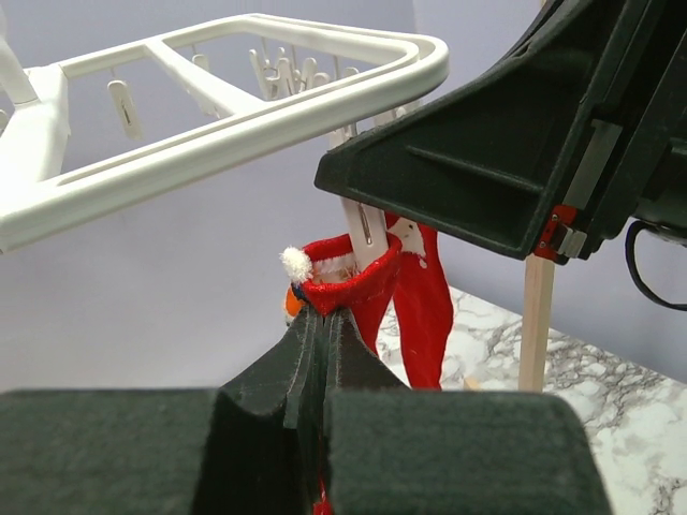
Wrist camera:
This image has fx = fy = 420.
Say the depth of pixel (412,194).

Roughly 15.4 centimeters

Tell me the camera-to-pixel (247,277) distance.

Roughly 65.3 centimeters

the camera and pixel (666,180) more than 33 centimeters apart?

No

